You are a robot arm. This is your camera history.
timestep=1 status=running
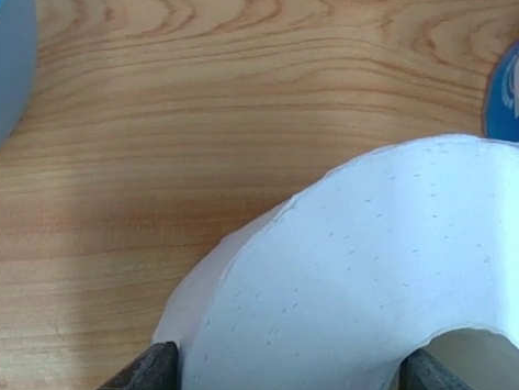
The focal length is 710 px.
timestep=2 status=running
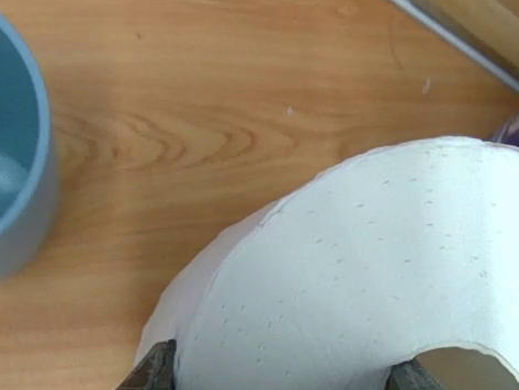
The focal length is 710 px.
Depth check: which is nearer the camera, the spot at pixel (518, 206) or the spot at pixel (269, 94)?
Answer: spot at pixel (518, 206)
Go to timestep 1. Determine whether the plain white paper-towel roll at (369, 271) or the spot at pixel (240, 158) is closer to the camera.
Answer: plain white paper-towel roll at (369, 271)
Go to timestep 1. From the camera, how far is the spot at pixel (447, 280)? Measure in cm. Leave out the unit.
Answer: 13.4
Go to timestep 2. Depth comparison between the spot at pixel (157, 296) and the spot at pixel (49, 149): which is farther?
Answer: spot at pixel (157, 296)
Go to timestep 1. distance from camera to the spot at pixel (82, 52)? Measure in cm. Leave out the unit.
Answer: 23.5
